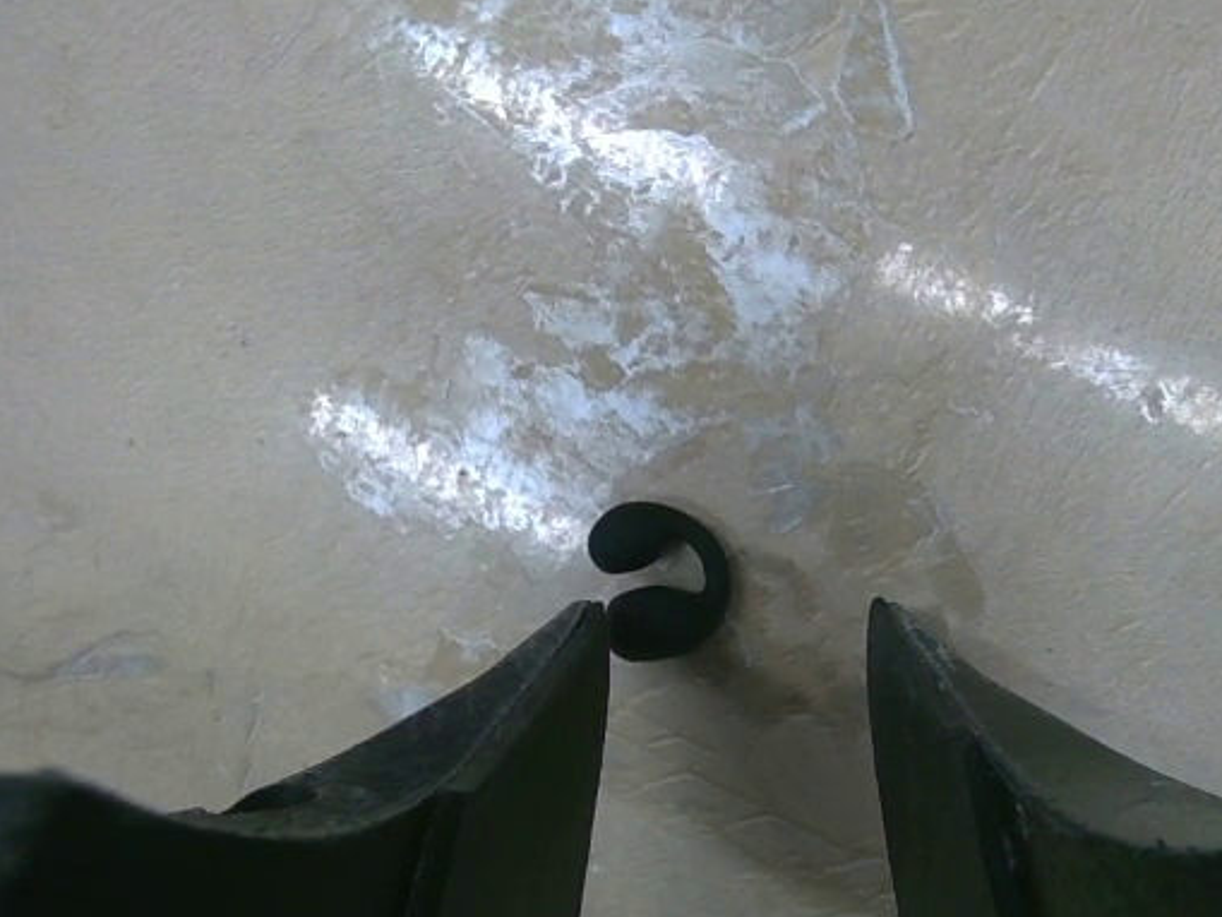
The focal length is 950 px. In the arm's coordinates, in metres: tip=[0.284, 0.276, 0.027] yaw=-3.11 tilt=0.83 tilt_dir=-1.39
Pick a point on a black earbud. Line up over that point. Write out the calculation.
Black earbud: at (659, 582)
Spot straight below the gripper: (749, 608)
Offset right in the image: about -0.016 m
Offset up in the image: about 0.005 m
Image right, in the arm's axes = (cos(yaw), sin(yaw)) = (cos(-3.11), sin(-3.11)) = (-1.000, -0.032)
Image up, in the arm's axes = (-sin(yaw), cos(yaw)) = (0.032, -1.000)
Move = offset right * image right + offset up * image up = -0.016 * (-1.000, -0.032) + 0.005 * (0.032, -1.000) = (0.016, -0.004) m
Goal = tip + move = (0.284, 0.276) + (0.016, -0.004) = (0.300, 0.272) m
Distance to move = sqrt(0.016^2 + (-0.004)^2) = 0.016 m
Lined up before the move (within 0.02 m)? 0.016 < 0.02, so yes
